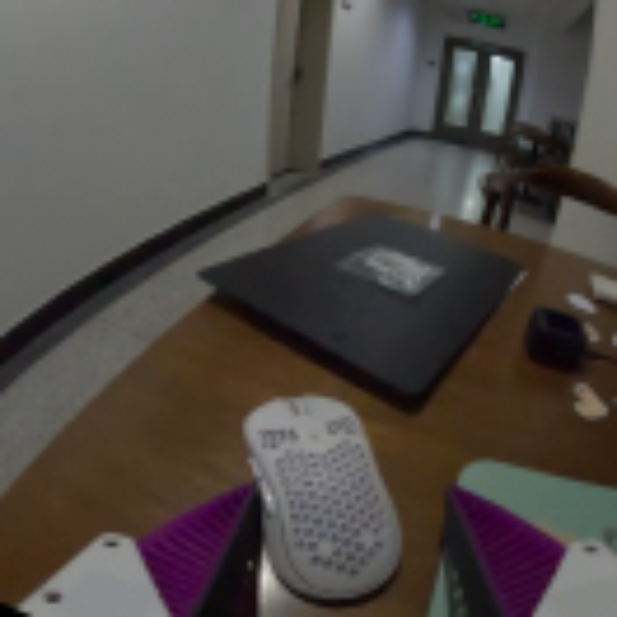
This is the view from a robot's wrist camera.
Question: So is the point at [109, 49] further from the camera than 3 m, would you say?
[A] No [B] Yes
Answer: [A]

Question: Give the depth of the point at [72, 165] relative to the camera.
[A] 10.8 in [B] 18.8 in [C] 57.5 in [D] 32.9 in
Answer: [C]

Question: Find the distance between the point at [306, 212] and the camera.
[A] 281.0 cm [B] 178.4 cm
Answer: [A]

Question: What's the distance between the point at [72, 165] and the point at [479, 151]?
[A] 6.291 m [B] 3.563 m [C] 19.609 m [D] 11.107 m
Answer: [A]

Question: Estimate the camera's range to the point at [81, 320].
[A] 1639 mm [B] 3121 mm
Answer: [A]

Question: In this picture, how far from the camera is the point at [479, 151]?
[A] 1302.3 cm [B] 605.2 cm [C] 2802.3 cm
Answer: [B]

